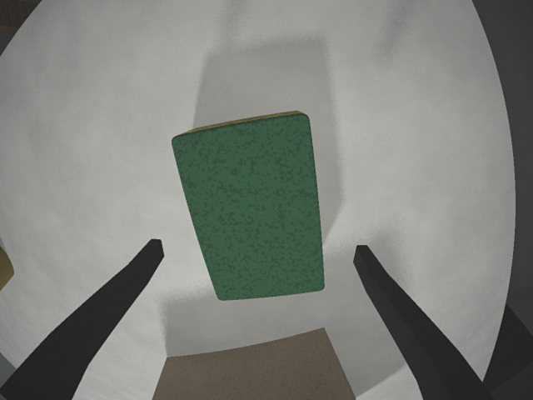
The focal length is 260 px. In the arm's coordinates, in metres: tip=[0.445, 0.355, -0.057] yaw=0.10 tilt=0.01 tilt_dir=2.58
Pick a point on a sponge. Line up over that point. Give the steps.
Sponge: at (255, 204)
Going straight down, the gripper lands at: (261, 217)
Offset right in the image: about -0.003 m
Offset up in the image: about 0.007 m
Image right, in the arm's axes = (cos(yaw), sin(yaw)) = (cos(0.10), sin(0.10)) = (0.995, 0.100)
Image up, in the arm's axes = (-sin(yaw), cos(yaw)) = (-0.100, 0.995)
Move = offset right * image right + offset up * image up = -0.003 * (0.995, 0.100) + 0.007 * (-0.100, 0.995) = (-0.004, 0.007) m
Goal = tip + move = (0.445, 0.355) + (-0.004, 0.007) = (0.441, 0.362) m
Length of the move = sqrt((-0.004)^2 + 0.007^2) = 0.008 m
Lined up before the move (within 0.02 m)? 0.008 < 0.02, so yes
